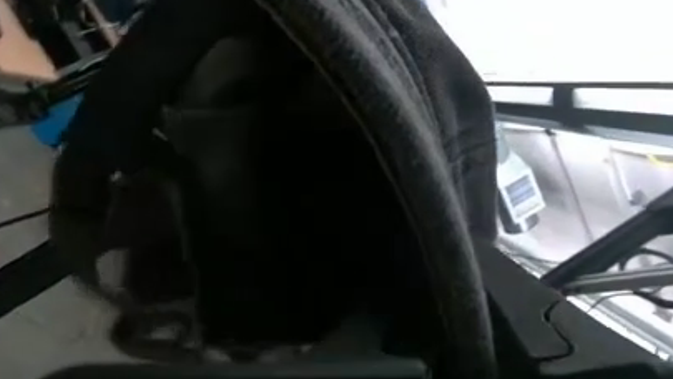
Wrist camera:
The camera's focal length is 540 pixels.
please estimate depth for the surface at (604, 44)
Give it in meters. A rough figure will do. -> About 2.69 meters.
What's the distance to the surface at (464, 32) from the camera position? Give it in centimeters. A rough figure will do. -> About 393 centimeters.
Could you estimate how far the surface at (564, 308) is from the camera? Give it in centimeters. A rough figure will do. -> About 7 centimeters.
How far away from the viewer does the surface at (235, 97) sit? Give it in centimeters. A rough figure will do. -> About 11 centimeters.
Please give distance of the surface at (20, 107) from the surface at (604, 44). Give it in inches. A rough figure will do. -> About 109 inches.
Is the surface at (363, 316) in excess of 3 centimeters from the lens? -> Yes.
